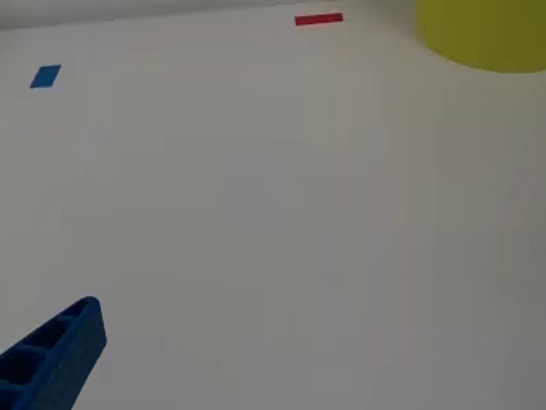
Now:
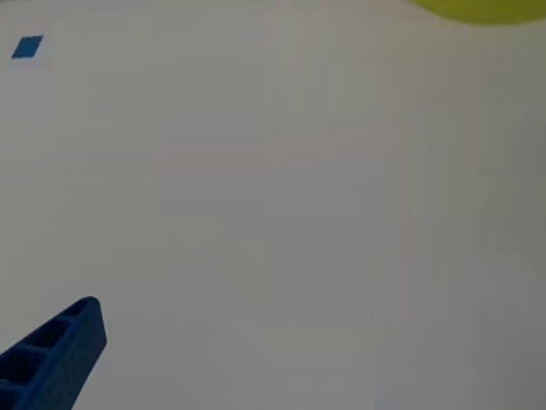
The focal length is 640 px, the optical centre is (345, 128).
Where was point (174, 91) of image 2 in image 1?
[188, 128]
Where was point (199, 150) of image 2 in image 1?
[210, 189]
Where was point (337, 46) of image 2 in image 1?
[349, 88]
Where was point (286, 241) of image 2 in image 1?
[294, 286]
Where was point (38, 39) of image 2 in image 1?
[56, 69]
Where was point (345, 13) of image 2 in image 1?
[357, 55]
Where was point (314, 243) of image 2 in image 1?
[321, 289]
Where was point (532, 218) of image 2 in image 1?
[537, 273]
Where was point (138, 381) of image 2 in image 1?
out of view
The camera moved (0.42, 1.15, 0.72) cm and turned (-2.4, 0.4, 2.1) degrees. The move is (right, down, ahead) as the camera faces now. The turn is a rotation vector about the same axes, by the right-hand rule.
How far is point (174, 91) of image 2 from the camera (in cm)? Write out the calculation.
Same point in image 1: (188, 128)
Lens distortion: small
With the camera's turn undone = (188, 128) rotated by (2.4, -0.4, -2.1) degrees = (183, 107)
Shift in y = 107 − 91 = 16 px
Pixels from centre = 107 − 128 = -21 px
Depth = (focal length × move down − pixels from centre × move ahead) ÷ shift = (640 × 1.15 − (-21) × 0.72) ÷ 16 = (736 − (-15.12)) ÷ 16 = 751.12 ÷ 16 = 46.9 cm
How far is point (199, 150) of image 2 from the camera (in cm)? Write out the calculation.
Same point in image 1: (210, 189)
Lens distortion: small
With the camera's turn undone = (210, 189) rotated by (2.4, -0.4, -2.1) degrees = (208, 167)
Shift in y = 167 − 150 = 17 px
Pixels from centre = 167 − 128 = 39 px
Depth = (focal length × move down − pixels from centre × move ahead) ÷ shift = (640 × 1.15 − 39 × 0.72) ÷ 17 = (736 − 28.08) ÷ 17 = 707.92 ÷ 17 = 41.6 cm
